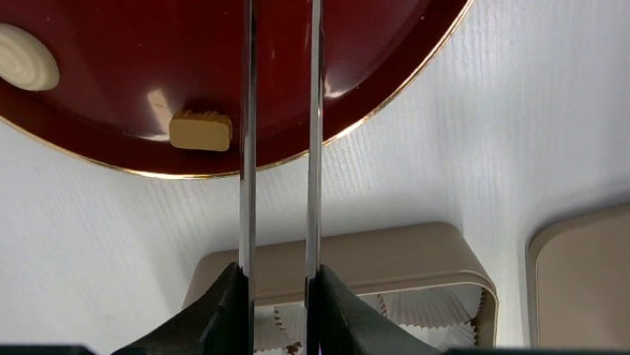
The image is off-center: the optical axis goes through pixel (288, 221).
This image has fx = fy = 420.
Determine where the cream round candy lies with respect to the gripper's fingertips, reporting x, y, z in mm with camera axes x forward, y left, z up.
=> [58, 135, 103]
